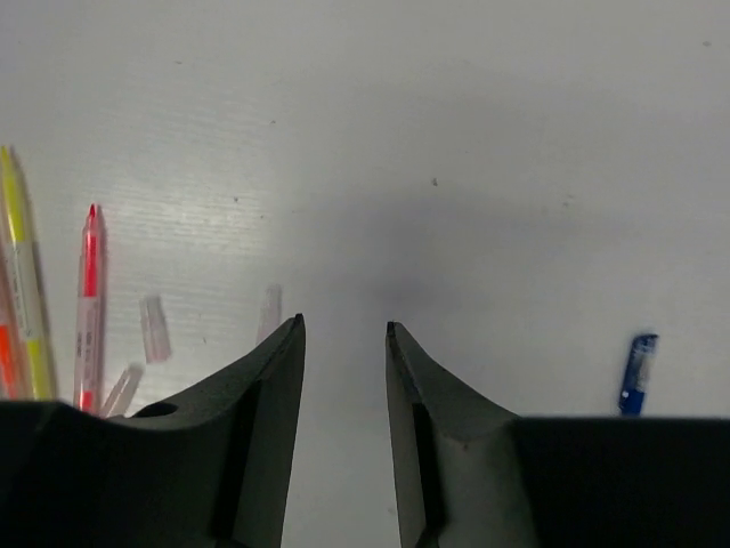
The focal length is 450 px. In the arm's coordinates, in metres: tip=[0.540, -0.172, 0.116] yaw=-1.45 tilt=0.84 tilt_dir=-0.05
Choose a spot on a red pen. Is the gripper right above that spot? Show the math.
Red pen: pixel (89, 265)
Going straight down, the gripper lands at: (320, 299)
Error right in the image ≈ -0.116 m
Error up in the image ≈ 0.019 m
Image right, in the arm's axes = (cos(yaw), sin(yaw)) = (cos(-1.45), sin(-1.45)) = (0.121, -0.993)
Image up, in the arm's axes = (-sin(yaw), cos(yaw)) = (0.993, 0.121)
Move = error right × image right + error up × image up = -0.116 × (0.121, -0.993) + 0.019 × (0.993, 0.121) = (0.005, 0.117) m
New position = tip + move = (0.540, -0.172) + (0.005, 0.117) = (0.545, -0.055) m
Length of the move = √(0.005² + 0.117²) = 0.117 m
Lined up (within 0.02 m)? 0.117 ≥ 0.02, so no
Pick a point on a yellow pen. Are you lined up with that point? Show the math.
Yellow pen: pixel (26, 282)
Going straight down, the gripper lands at: (320, 299)
Error right in the image ≈ -0.145 m
Error up in the image ≈ 0.011 m
Image right, in the arm's axes = (cos(yaw), sin(yaw)) = (cos(-1.45), sin(-1.45)) = (0.121, -0.993)
Image up, in the arm's axes = (-sin(yaw), cos(yaw)) = (0.993, 0.121)
Move = error right × image right + error up × image up = -0.145 × (0.121, -0.993) + 0.011 × (0.993, 0.121) = (-0.007, 0.145) m
New position = tip + move = (0.540, -0.172) + (-0.007, 0.145) = (0.533, -0.027) m
Length of the move = √((-0.007)² + 0.145²) = 0.145 m
Lined up (within 0.02 m)? 0.145 ≥ 0.02, so no
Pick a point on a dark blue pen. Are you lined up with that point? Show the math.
Dark blue pen: pixel (642, 351)
Going straight down, the gripper lands at: (320, 299)
Error right in the image ≈ 0.199 m
Error up in the image ≈ -0.033 m
Image right, in the arm's axes = (cos(yaw), sin(yaw)) = (cos(-1.45), sin(-1.45)) = (0.121, -0.993)
Image up, in the arm's axes = (-sin(yaw), cos(yaw)) = (0.993, 0.121)
Move = error right × image right + error up × image up = 0.199 × (0.121, -0.993) + (-0.033) × (0.993, 0.121) = (-0.009, -0.202) m
New position = tip + move = (0.540, -0.172) + (-0.009, -0.202) = (0.531, -0.374) m
Length of the move = √((-0.009)² + (-0.202)²) = 0.202 m
Lined up (within 0.02 m)? 0.202 ≥ 0.02, so no
